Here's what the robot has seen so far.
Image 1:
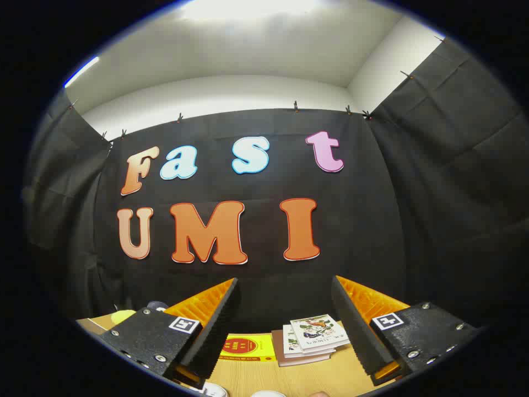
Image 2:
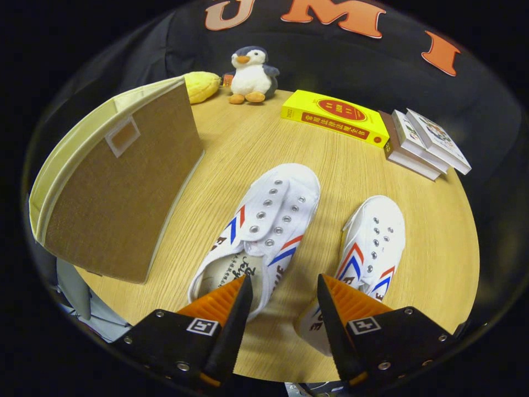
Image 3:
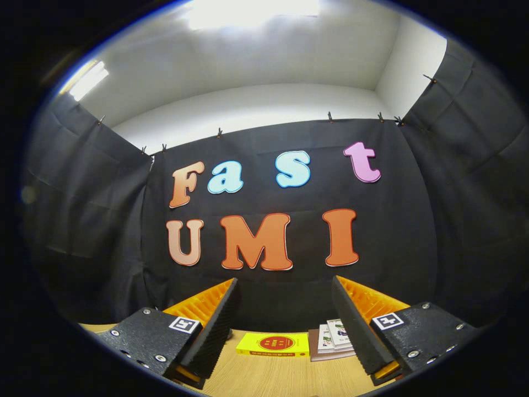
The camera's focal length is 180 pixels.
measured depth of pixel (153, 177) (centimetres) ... 133.3
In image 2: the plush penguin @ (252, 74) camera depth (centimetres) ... 37.5
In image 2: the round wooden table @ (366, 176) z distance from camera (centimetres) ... 29.3
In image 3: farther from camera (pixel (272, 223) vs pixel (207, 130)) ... pixel (207, 130)
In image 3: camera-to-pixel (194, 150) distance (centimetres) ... 132.1
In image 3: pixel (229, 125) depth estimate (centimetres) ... 159.8
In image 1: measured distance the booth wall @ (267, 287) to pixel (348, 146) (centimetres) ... 95.7
